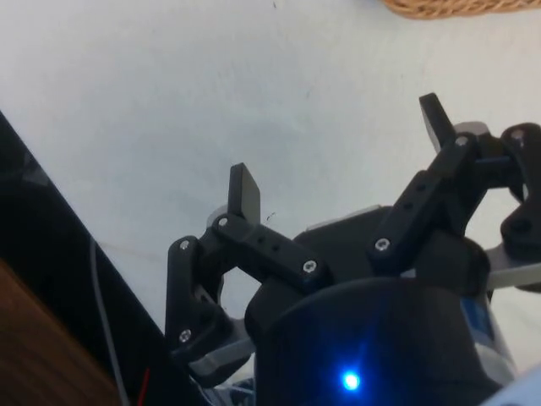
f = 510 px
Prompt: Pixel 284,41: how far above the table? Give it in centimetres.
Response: 0cm

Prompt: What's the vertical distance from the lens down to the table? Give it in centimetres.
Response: 40cm

